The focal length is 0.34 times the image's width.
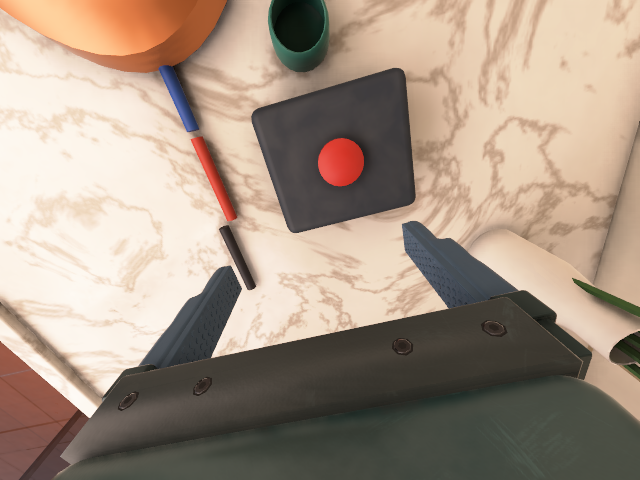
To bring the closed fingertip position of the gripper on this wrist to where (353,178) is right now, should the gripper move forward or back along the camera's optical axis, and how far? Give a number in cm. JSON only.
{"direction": "forward", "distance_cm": 12.8}

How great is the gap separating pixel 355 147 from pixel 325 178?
0.159 feet

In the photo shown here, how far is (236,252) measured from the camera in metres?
0.415

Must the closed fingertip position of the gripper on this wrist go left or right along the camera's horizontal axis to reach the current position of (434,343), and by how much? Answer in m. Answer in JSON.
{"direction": "right", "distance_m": 0.028}

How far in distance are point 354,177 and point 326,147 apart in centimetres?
4.8

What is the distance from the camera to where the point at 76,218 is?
398mm

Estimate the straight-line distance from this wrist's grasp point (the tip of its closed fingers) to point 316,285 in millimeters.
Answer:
325

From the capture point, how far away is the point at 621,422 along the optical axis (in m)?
0.034

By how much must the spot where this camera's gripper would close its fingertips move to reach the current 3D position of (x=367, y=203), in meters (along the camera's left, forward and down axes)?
(-0.064, 0.154, -0.059)

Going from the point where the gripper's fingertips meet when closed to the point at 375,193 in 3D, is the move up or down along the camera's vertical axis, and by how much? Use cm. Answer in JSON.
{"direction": "up", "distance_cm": 7.1}

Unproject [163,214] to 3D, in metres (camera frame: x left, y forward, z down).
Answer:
(0.266, 0.399, -0.043)

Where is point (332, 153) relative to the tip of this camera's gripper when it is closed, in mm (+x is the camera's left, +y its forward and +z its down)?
(-16, 112, -109)

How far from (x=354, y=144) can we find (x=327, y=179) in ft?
0.161

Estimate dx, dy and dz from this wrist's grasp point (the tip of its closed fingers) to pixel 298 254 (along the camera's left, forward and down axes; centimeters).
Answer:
(3.8, 28.5, 1.5)

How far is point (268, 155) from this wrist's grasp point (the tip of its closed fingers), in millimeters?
180

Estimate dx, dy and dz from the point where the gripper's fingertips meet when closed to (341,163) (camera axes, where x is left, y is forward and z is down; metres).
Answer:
(-0.026, 0.115, -0.099)

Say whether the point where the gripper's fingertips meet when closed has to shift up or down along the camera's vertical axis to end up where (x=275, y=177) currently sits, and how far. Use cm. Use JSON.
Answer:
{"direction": "up", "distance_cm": 8.9}

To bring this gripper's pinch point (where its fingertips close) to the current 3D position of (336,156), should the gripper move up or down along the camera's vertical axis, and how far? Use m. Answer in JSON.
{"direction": "up", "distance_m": 0.106}

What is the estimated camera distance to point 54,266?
435 mm

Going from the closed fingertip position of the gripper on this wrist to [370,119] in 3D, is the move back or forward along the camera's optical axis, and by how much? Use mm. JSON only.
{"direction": "forward", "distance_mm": 113}
